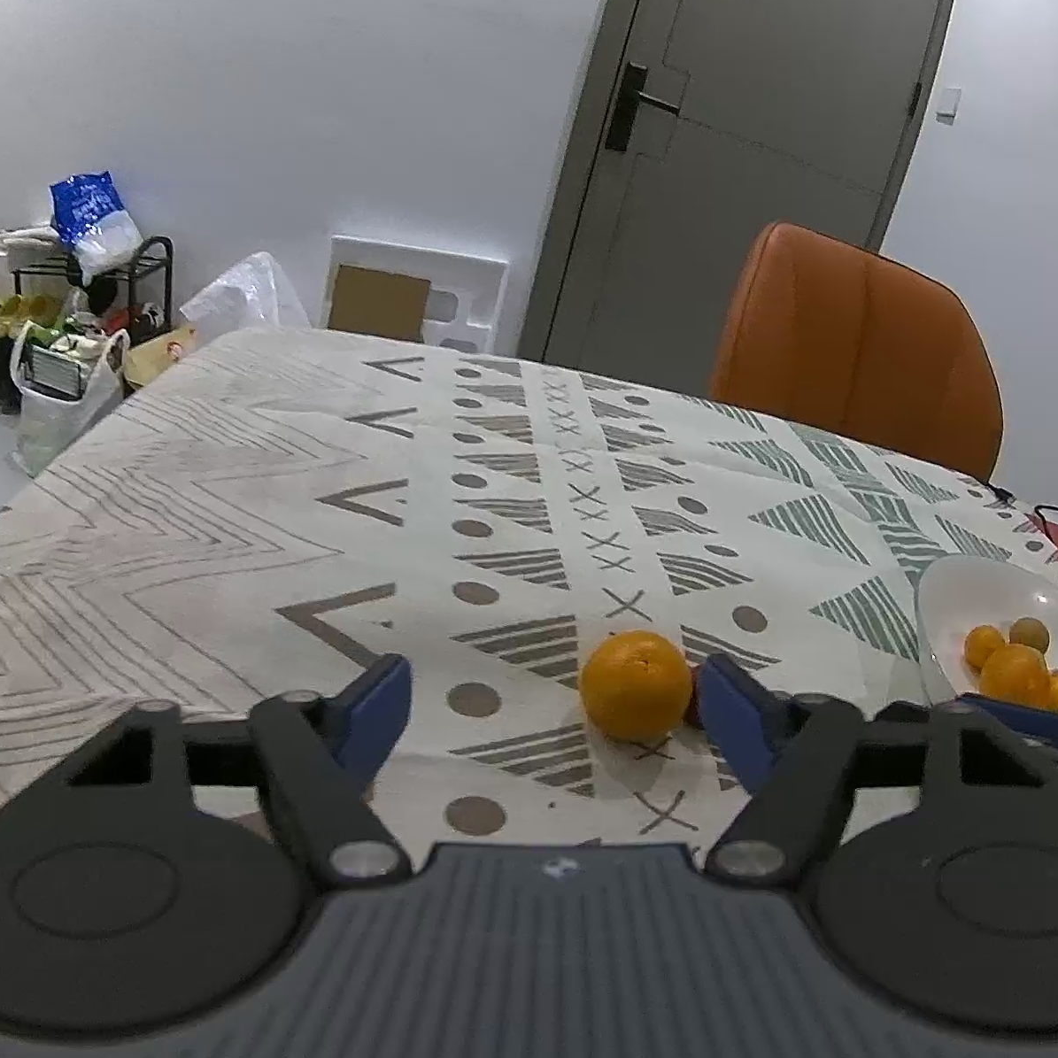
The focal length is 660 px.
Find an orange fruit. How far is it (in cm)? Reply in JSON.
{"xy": [636, 683], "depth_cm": 20.9}
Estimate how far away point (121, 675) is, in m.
0.18
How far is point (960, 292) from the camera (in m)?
1.25
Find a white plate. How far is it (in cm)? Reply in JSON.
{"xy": [961, 591], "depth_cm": 31.2}
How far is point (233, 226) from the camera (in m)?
1.45
